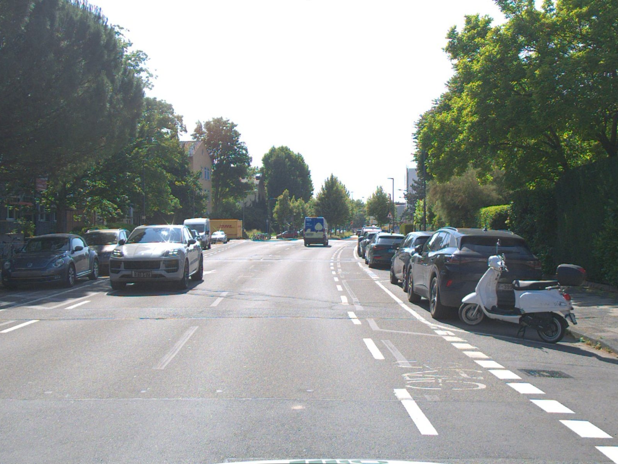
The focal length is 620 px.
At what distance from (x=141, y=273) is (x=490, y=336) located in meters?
10.2

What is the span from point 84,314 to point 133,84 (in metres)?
13.0

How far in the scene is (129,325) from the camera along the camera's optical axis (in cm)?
1018

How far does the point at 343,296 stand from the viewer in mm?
14734

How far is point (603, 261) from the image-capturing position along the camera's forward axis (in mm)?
15213

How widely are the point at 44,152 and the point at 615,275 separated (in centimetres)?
1958

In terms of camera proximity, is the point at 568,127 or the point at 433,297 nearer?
the point at 433,297

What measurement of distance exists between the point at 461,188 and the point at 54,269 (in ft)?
61.6

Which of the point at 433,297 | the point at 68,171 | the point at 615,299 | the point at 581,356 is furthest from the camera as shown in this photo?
the point at 68,171

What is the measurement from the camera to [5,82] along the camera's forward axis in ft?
60.8

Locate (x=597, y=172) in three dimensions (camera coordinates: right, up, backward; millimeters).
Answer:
(7328, 1434, -15890)

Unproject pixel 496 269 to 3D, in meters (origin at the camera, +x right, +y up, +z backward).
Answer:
(2.97, -0.57, -9.89)

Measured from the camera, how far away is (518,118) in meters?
17.3

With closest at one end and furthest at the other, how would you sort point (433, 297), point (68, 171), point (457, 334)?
point (457, 334), point (433, 297), point (68, 171)

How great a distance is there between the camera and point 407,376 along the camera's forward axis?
6613mm

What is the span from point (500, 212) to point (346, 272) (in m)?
7.13

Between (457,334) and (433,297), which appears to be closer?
(457,334)

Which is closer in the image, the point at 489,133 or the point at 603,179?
the point at 603,179

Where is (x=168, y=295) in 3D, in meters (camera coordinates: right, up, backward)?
(-3.36, -1.46, -14.96)

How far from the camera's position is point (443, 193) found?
30.0 m

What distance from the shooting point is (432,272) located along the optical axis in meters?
10.9

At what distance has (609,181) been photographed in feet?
49.3

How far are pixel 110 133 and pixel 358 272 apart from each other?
34.6 feet
